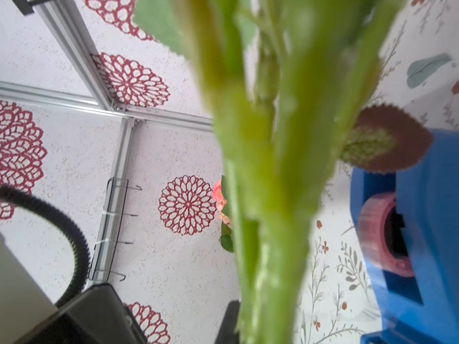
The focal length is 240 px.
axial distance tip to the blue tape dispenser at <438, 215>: 20 mm
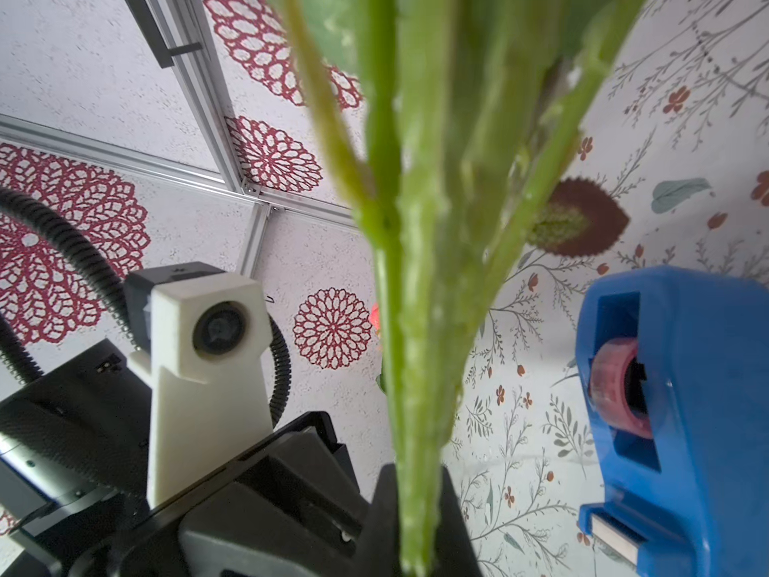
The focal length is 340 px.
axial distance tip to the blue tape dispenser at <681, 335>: 43 mm
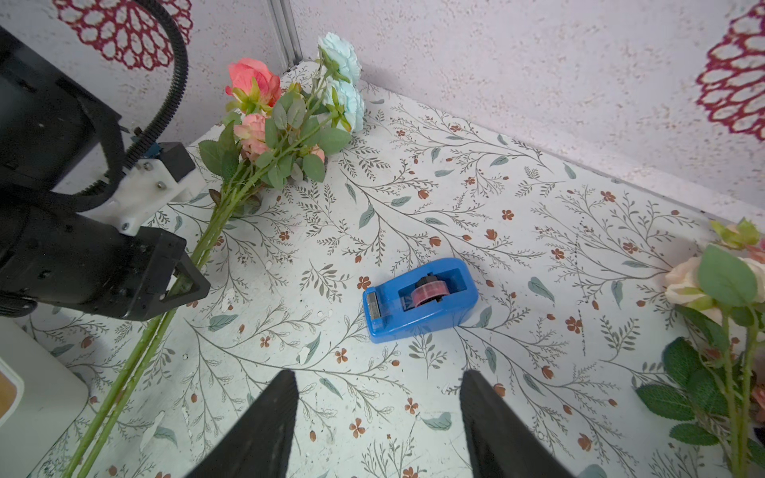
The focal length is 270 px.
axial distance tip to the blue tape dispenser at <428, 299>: 152 mm
